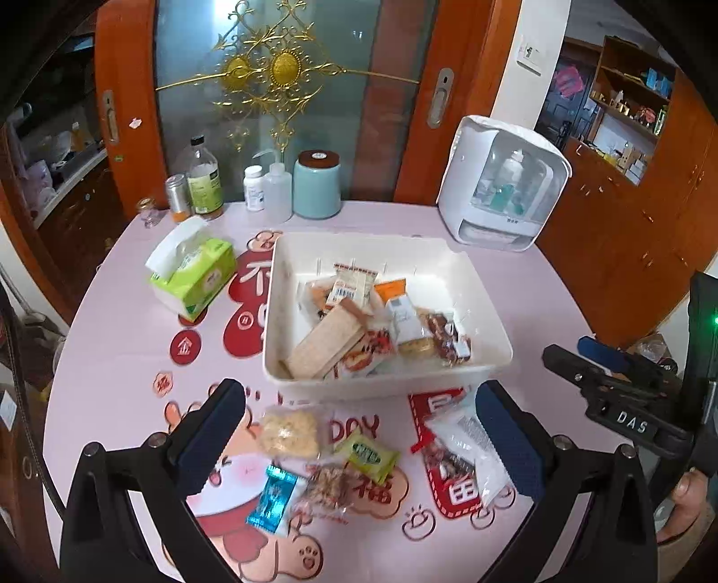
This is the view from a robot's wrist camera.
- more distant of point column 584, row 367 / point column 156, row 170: point column 156, row 170
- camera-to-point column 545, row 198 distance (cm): 49.7
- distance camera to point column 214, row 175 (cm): 48.5
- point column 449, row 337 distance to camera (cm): 38.4
